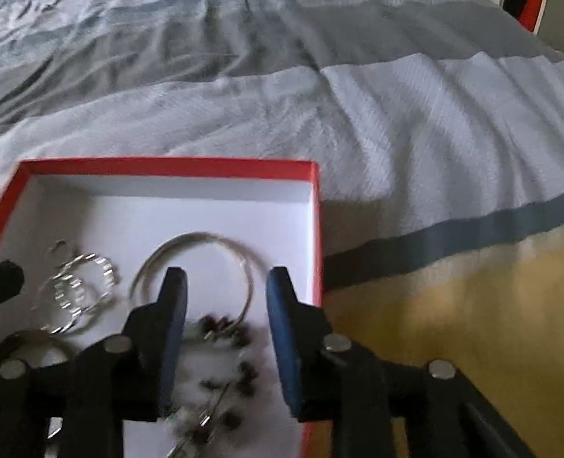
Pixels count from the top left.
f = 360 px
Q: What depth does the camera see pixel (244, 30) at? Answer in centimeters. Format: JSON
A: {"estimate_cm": 34.4}
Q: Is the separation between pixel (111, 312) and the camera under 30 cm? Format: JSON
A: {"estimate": true}
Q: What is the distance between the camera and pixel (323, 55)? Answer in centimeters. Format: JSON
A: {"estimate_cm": 31.2}
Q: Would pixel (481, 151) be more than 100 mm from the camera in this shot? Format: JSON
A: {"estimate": true}
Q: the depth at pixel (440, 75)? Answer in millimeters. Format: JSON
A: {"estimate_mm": 287}
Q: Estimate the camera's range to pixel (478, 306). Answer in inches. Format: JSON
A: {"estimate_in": 7.0}
